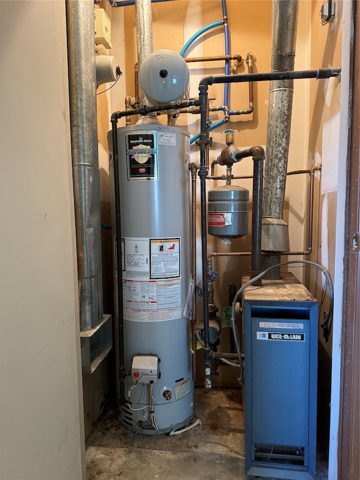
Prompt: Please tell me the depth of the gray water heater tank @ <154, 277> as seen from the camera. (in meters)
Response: It's about 1.822 m away.

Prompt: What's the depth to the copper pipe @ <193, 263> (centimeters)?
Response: I'd say 200.7 cm.

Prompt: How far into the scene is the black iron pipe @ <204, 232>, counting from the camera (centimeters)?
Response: 181.6 cm.

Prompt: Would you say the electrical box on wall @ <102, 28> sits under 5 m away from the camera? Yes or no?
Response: yes

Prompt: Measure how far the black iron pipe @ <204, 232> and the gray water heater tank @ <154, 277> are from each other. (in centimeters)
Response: roughly 31.5 cm

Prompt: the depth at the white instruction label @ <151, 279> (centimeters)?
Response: Roughly 182.0 cm.

